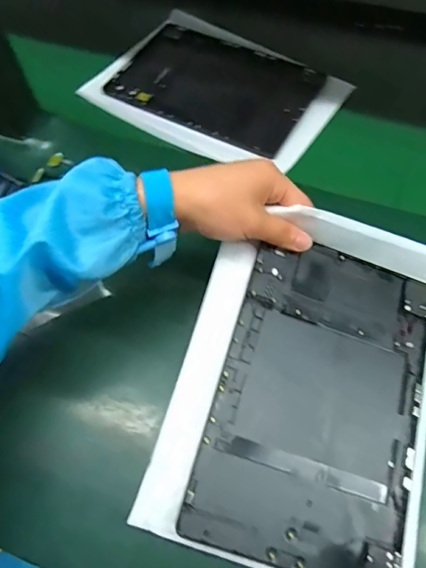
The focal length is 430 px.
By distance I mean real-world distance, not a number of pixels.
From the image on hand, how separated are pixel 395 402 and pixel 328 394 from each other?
55 millimetres

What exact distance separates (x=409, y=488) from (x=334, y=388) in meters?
0.086

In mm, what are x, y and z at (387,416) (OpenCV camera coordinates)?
(134, 101, 333)

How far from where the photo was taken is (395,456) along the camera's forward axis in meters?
0.324

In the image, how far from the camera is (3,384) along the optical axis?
1.239ft

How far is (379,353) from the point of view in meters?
0.348

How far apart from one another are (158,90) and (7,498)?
1.493 feet

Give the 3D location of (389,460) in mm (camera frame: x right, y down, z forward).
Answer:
(130, 131, 322)

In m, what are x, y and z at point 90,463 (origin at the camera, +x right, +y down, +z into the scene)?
(-0.098, 0.144, 0.350)

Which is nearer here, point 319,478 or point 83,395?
point 319,478

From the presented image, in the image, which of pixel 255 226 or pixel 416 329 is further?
pixel 416 329

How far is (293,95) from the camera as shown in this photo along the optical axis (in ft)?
1.701

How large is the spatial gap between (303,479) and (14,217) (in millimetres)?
265

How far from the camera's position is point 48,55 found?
54.6cm

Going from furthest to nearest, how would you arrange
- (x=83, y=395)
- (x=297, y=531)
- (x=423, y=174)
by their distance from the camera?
(x=423, y=174), (x=83, y=395), (x=297, y=531)

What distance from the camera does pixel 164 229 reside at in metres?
0.311

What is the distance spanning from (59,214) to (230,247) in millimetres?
140

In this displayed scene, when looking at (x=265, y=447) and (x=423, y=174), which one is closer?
(x=265, y=447)

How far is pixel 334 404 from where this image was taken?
32.8 centimetres

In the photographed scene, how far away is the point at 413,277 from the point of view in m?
0.370

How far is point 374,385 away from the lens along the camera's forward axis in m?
0.339

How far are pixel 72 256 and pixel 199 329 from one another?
0.367 feet

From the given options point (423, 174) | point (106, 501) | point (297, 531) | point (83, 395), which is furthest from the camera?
point (423, 174)
